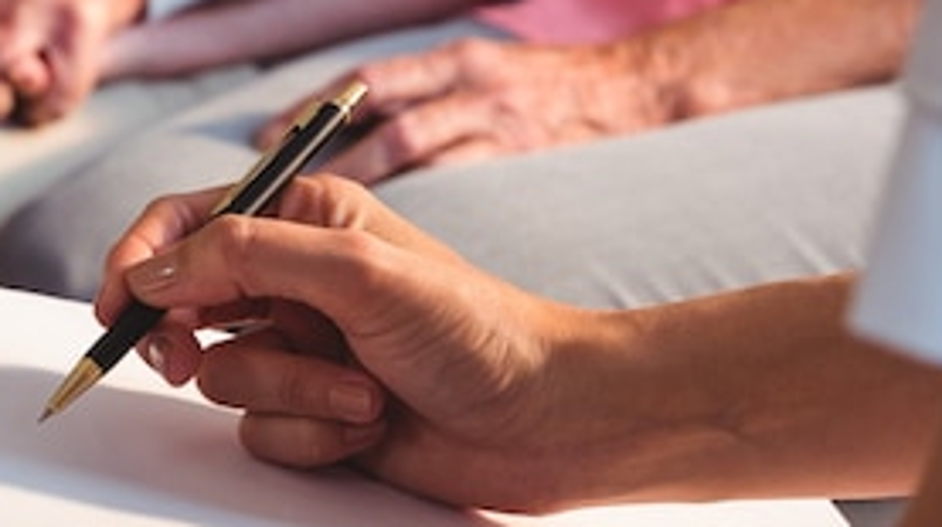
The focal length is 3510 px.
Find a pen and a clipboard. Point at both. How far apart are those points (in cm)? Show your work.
Pen: at (236, 202), depth ~ 85.9 cm
Clipboard: at (154, 501), depth ~ 81.3 cm
Gap in the image plane ~ 7.5 cm
Depth gap = 85.9 - 81.3 = 4.6 cm
Straight-line distance = sqrt(gap in the image plane**2 + depth gap**2) = sqrt(7.5**2 + 4.6**2) = 8.8 cm
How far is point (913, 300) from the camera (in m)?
0.588
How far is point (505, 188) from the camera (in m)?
1.060
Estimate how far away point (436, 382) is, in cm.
84.0
